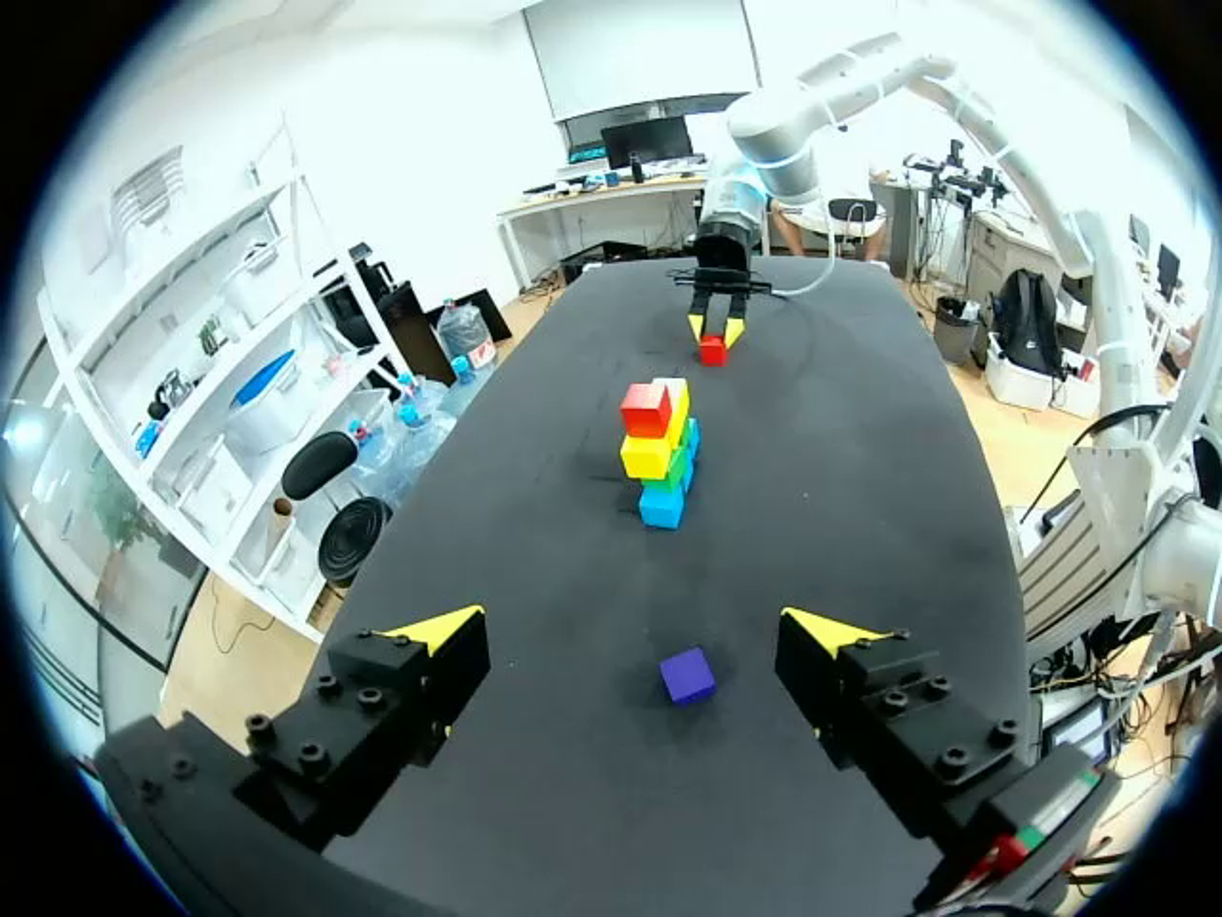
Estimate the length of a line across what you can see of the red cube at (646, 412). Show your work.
Real size: about 4.0 cm
Opposite edges: (646, 384), (646, 436)
Size in the image = 436 - 384 = 52 px
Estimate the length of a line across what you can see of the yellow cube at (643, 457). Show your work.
Real size: about 3.6 cm
Opposite edges: (620, 456), (668, 459)
Size in the image = sqrt((668 - 620)^2 + (459 - 456)^2) = 48 px
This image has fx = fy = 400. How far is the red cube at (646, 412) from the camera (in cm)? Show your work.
Distance from the camera = focal length * real size / size in the image = 400 * 4.0 / 52 = 30.8 cm
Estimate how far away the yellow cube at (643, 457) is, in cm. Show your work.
Distance from the camera = focal length * real size / size in the image = 400 * 3.6 / 48 = 30.0 cm
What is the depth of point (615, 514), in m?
0.38
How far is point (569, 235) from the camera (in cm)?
309.8
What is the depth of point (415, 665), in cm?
6.7
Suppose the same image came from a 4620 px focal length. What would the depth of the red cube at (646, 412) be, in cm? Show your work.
Distance from the camera = focal length * real size / size in the image = 4620 * 4.0 / 52 = 355.4 cm
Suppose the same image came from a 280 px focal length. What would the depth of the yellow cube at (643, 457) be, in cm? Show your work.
Distance from the camera = focal length * real size / size in the image = 280 * 3.6 / 48 = 21.0 cm
